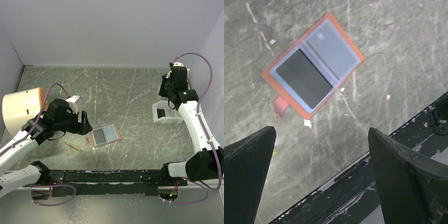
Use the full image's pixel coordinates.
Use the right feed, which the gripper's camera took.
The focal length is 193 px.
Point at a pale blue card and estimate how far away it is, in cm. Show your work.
Pixel: (331, 50)
Edge pixels: (315, 28), (351, 70)
Size in pixels = sqrt((351 - 315)^2 + (70 - 28)^2) = 55 px
Real size: about 9.3 cm
Distance from the camera = focal length * real size / size in pixels = 193 * 9.3 / 55 = 32.6 cm
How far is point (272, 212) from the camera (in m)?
0.31
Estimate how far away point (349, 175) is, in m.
0.37
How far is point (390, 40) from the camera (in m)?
0.39
